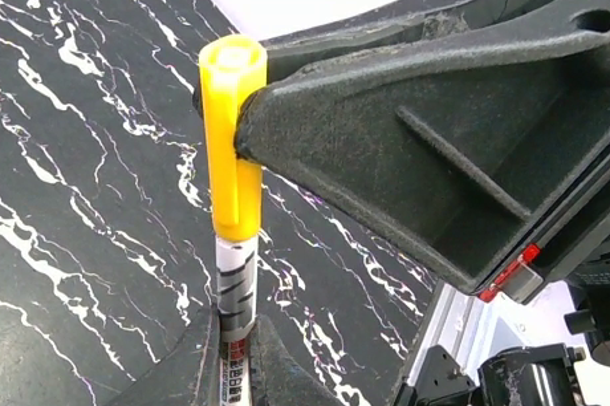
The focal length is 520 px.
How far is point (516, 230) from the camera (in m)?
0.128
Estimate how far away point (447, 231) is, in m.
0.134
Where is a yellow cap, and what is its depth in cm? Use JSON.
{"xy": [234, 60], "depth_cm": 9.4}
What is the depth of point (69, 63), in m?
0.437
